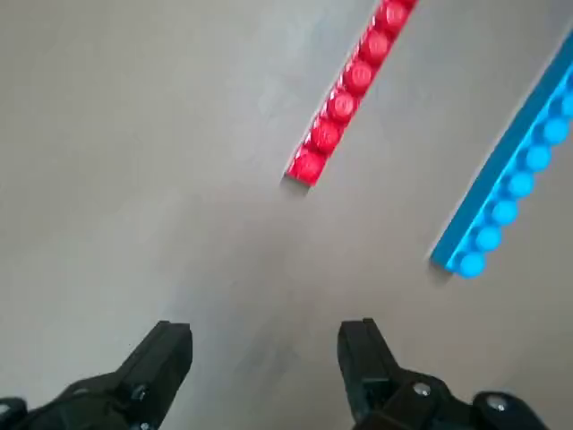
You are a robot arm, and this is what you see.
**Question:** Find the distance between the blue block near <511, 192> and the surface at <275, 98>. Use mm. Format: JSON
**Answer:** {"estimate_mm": 261}

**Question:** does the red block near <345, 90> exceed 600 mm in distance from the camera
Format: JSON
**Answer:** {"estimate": false}

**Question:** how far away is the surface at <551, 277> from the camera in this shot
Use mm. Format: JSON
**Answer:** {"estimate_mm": 421}

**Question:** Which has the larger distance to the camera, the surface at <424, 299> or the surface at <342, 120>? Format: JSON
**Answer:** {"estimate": "surface at <424, 299>"}

